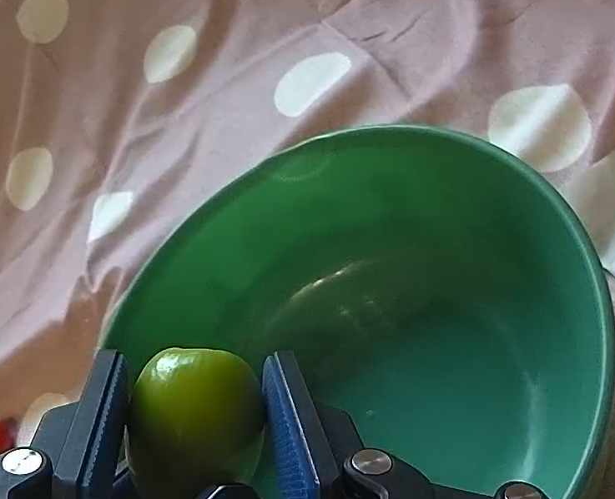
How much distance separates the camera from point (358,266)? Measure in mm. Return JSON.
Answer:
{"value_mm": 255}
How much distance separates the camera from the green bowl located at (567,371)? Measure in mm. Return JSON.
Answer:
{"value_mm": 163}
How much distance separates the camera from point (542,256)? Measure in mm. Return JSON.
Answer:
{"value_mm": 177}
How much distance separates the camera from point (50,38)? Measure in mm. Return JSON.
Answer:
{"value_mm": 478}
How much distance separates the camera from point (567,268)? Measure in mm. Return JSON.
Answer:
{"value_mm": 155}
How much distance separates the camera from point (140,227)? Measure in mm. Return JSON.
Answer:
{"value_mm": 357}
